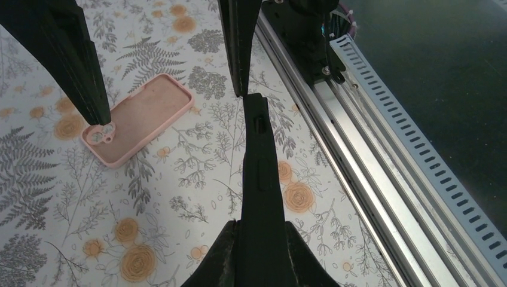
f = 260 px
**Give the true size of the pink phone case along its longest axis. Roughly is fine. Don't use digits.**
one hundred fifty-four millimetres

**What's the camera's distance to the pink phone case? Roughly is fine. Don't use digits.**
three hundred sixty-eight millimetres

